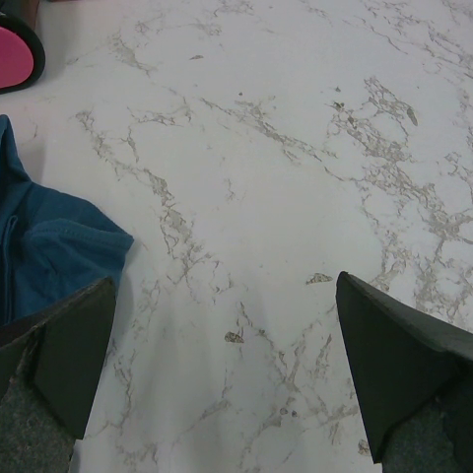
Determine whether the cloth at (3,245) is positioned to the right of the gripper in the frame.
No

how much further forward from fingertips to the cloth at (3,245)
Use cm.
5.5 cm

